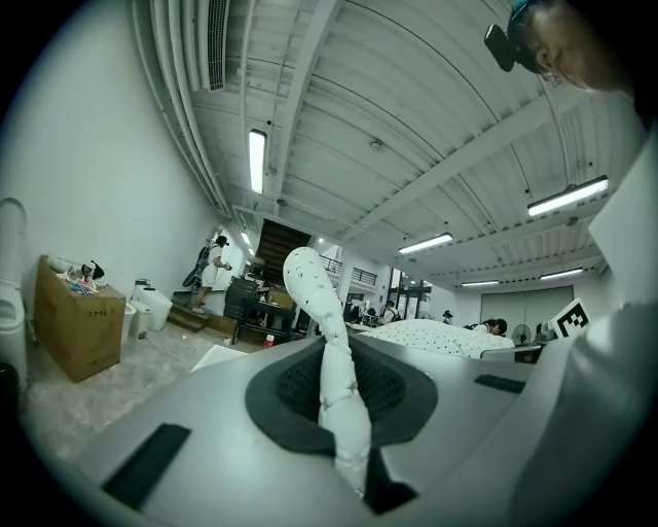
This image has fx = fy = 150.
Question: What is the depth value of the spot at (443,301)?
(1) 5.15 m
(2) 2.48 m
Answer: (1)

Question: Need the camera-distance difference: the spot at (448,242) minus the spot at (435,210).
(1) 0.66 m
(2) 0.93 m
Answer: (1)

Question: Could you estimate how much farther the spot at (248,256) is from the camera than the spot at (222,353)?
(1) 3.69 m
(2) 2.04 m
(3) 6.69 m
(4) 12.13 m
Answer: (1)

